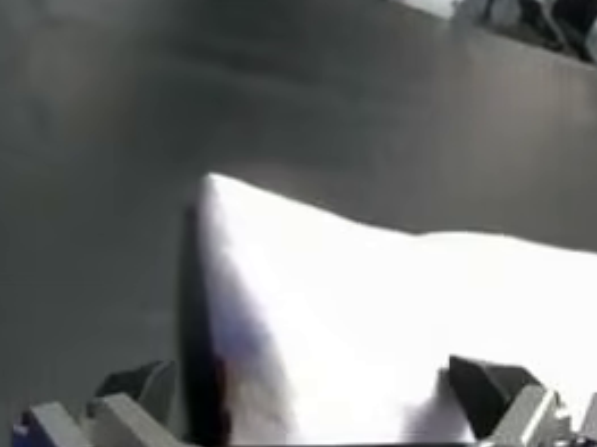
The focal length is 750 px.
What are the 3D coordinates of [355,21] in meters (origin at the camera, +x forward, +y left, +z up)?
(0.538, -0.041, 0.147)

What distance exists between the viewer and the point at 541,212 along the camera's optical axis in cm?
43.2

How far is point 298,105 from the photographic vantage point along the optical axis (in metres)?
0.408

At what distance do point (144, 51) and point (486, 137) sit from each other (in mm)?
224

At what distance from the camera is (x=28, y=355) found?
0.731ft

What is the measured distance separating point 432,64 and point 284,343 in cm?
34.0

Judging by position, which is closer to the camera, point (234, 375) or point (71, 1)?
point (234, 375)

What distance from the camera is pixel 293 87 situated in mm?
421

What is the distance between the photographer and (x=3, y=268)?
0.243 meters

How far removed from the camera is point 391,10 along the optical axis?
590 mm

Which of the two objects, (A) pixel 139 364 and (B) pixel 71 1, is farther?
(B) pixel 71 1

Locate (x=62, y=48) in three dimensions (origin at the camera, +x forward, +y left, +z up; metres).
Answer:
(0.355, 0.114, 0.084)

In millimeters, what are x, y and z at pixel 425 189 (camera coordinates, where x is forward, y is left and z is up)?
(394, -67, 18)

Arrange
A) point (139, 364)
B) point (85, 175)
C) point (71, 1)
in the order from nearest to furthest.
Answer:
point (139, 364), point (85, 175), point (71, 1)

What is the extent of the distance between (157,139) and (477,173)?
0.642ft

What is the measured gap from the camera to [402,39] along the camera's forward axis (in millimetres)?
549

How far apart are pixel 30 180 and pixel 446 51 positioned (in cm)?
37.8

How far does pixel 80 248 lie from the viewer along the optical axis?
26.4 centimetres

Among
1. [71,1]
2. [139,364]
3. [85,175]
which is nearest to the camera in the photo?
[139,364]

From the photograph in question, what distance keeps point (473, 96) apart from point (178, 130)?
0.257 meters

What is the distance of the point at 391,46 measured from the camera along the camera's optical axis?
530 millimetres

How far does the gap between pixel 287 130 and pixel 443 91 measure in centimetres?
16.7
